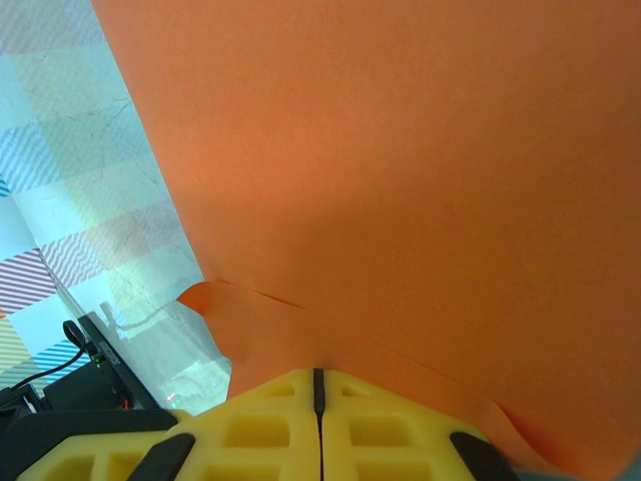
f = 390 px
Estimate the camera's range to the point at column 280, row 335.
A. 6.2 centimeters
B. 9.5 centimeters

B.

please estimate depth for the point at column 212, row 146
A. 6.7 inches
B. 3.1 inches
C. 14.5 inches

B.

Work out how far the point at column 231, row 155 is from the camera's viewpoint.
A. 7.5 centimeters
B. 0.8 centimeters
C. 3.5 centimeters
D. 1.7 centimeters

A.

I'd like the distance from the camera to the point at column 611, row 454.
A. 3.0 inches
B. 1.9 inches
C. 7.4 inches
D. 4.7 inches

B.

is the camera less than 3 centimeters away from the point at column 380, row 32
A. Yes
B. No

B.

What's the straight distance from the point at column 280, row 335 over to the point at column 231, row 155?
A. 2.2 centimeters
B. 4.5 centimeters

B.

